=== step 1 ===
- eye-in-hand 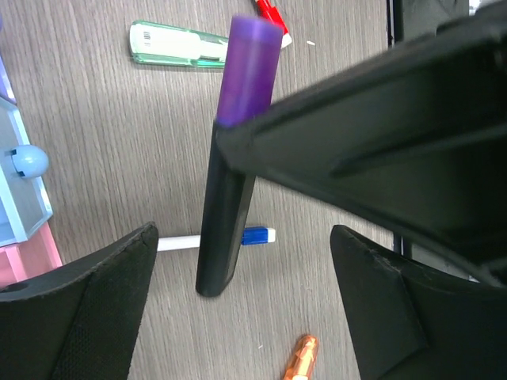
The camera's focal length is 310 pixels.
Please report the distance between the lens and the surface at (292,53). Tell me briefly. About 276 millimeters.
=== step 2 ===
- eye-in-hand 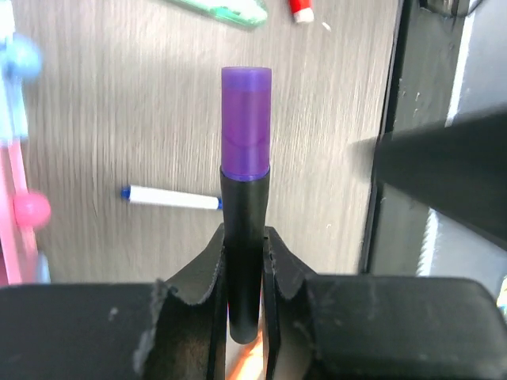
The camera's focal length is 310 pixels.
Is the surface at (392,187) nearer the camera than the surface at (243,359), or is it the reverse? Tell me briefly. The surface at (392,187).
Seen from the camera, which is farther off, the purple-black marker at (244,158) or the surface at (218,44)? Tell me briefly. The surface at (218,44), it's more distant.
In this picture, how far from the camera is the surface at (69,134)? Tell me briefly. It's roughly 192 millimeters from the lens.
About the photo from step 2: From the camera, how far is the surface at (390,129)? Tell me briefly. The surface at (390,129) sits about 357 millimeters away.
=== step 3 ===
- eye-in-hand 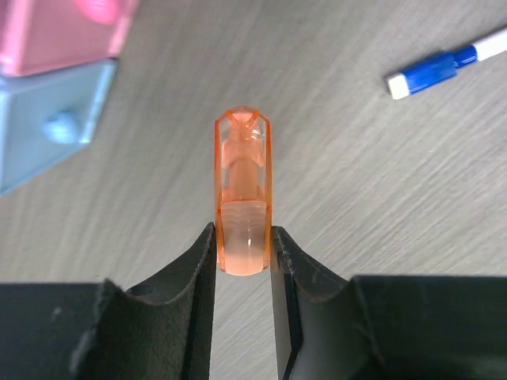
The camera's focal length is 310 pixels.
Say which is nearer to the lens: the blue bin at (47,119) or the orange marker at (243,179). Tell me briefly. Should be the orange marker.
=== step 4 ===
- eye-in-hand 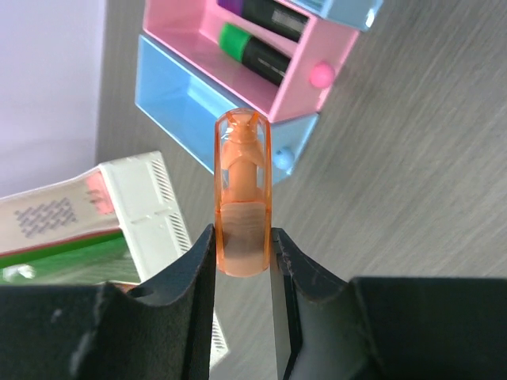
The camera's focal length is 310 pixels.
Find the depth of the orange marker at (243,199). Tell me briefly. Looks like 131 millimeters.
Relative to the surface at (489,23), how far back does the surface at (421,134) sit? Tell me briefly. Around 41 millimeters deeper.
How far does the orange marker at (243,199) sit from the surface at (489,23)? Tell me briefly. ~198 millimeters
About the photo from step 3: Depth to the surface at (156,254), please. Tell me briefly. Somewhere near 272 millimeters.
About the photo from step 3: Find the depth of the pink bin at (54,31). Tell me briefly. Maybe 139 millimeters.
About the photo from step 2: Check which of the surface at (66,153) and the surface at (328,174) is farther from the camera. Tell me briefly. The surface at (328,174), by depth.
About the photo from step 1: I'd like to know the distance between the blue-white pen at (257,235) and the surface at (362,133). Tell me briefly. They're about 190 millimeters apart.
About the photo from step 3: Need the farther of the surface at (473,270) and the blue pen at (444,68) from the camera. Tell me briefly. I think the surface at (473,270).
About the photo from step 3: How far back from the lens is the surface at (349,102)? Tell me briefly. 181 millimeters from the camera.
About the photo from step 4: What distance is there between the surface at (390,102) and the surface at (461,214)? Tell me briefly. Around 101 millimeters, point to point.
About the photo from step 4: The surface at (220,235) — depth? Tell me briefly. About 137 millimeters from the camera.
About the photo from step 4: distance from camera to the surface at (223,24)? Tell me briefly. I'd estimate 312 millimeters.
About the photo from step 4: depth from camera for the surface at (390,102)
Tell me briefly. Close to 242 millimeters.
